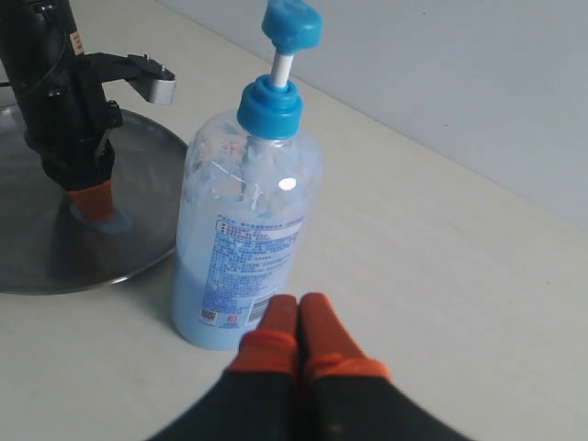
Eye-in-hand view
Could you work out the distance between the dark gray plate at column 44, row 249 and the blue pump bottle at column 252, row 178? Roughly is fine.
Close to 24 cm.
